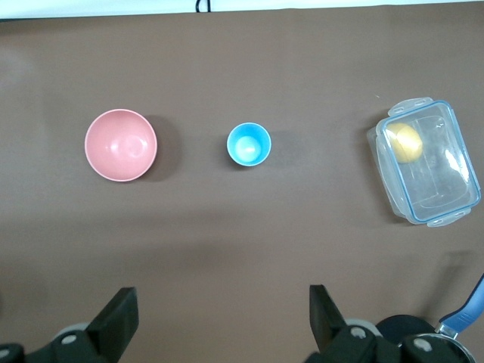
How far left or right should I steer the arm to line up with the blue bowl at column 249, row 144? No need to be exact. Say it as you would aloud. three centimetres right
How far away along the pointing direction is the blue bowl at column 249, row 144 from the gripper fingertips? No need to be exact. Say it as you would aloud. forty-four centimetres
